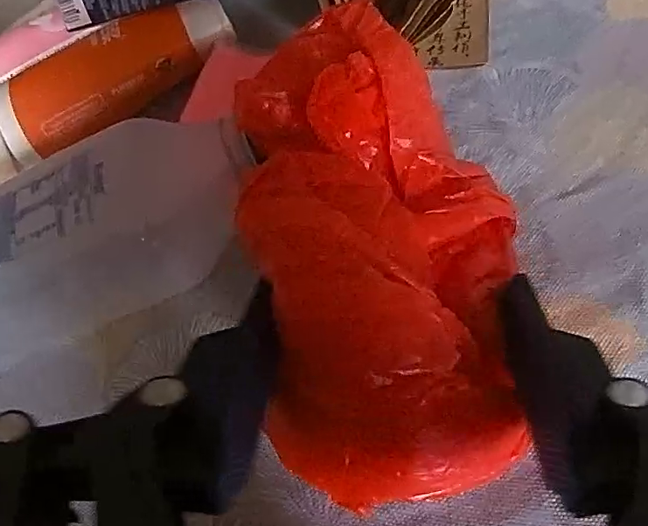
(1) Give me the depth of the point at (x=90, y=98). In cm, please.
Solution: 20.8
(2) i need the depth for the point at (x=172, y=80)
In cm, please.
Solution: 21.1
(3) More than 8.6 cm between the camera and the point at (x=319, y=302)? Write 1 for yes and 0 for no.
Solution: 1
